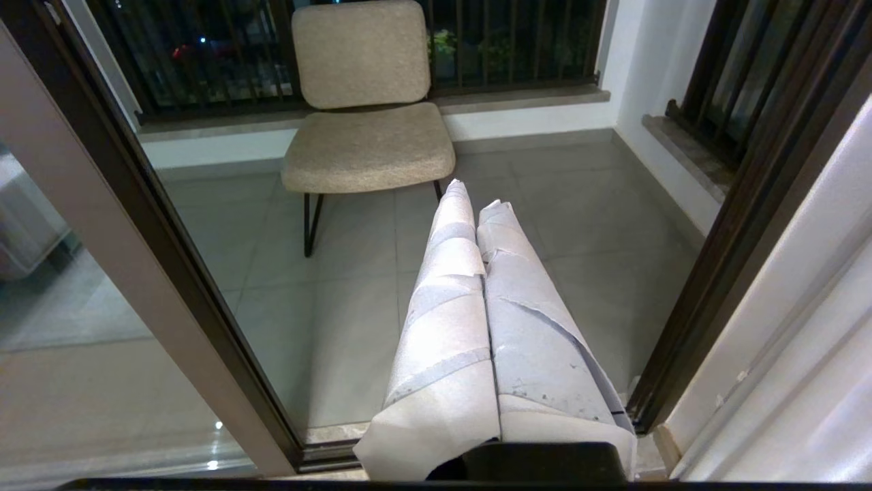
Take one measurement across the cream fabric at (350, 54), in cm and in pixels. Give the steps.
Physical size ≈ 51.2 cm
Endpoints: (297, 59), (425, 48)
Size in pixels = √((425 - 297)² + (59 - 48)²) = 128 px
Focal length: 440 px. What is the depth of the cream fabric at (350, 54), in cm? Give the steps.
Depth = focal length × physical size / size in pixels = 440 × 51.2 / 128 = 176.0 cm
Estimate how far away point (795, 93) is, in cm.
55.3
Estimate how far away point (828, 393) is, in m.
0.613
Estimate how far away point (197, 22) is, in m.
1.848
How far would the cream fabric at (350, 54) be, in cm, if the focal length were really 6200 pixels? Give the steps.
Depth = focal length × physical size / size in pixels = 6200 × 51.2 / 128 = 2480.0 cm
